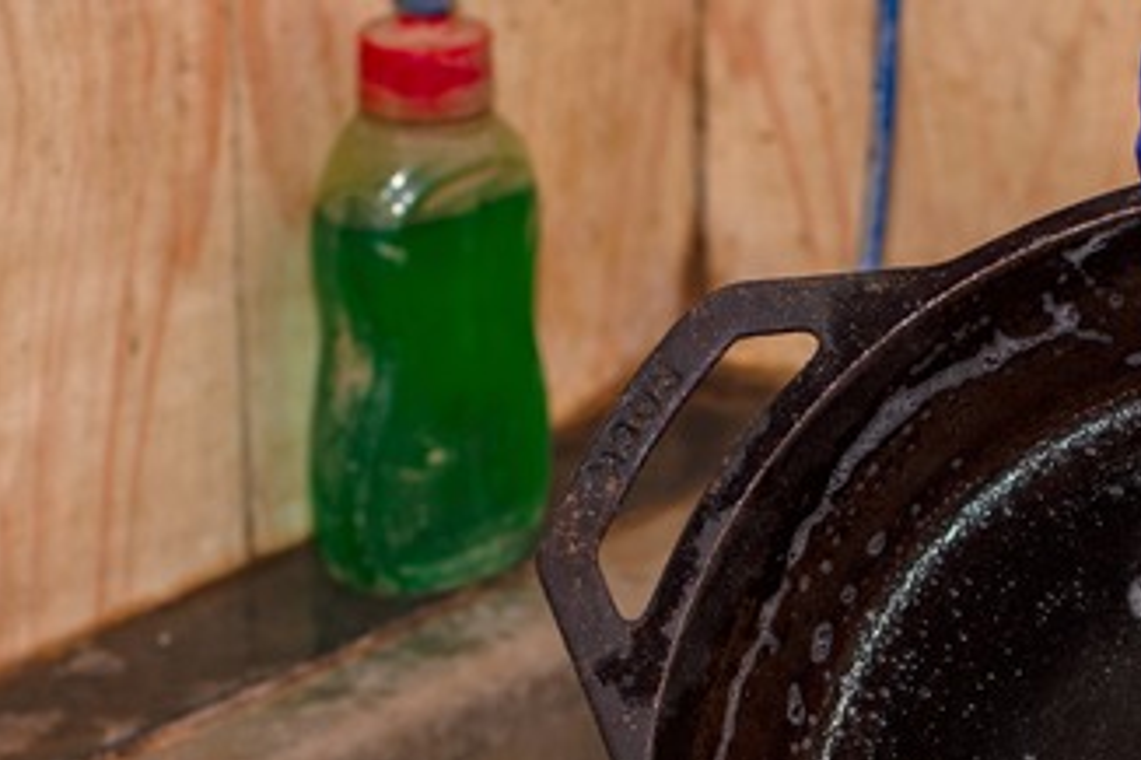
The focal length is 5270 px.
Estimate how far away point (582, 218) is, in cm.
175.4
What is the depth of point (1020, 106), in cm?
174.7
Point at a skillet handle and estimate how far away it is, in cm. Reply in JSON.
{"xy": [631, 446], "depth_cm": 121.4}
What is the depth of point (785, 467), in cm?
123.8
